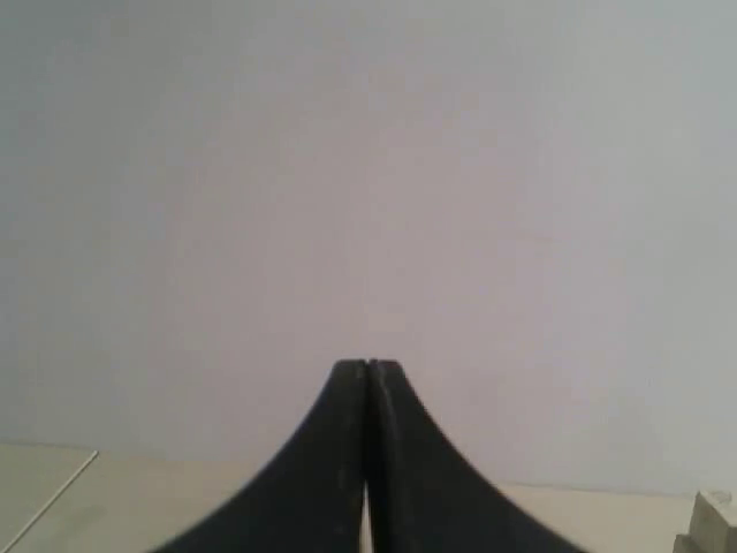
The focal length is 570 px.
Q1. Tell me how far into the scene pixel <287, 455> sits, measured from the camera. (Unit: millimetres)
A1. Around 79mm

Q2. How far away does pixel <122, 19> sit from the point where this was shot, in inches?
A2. Around 25in

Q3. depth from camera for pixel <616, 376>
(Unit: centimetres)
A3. Around 75cm

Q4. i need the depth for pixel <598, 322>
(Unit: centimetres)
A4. Around 73cm

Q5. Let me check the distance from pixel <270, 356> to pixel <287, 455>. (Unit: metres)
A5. Around 0.70m

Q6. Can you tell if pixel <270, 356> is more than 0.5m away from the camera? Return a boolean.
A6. True

